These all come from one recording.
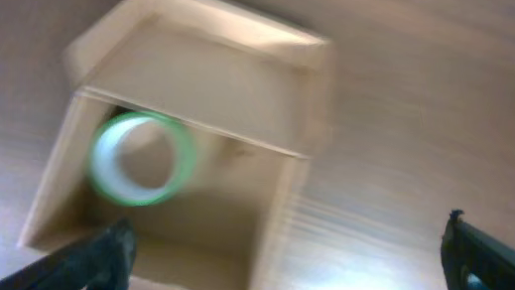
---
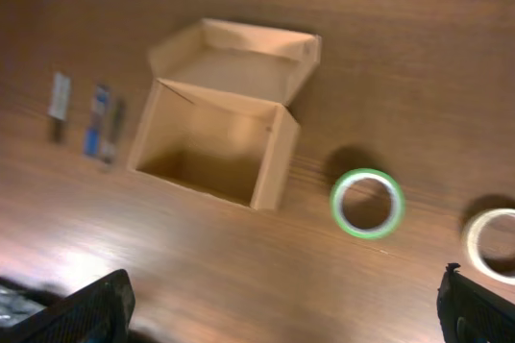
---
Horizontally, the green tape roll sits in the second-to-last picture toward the left.
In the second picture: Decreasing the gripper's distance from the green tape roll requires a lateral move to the right.
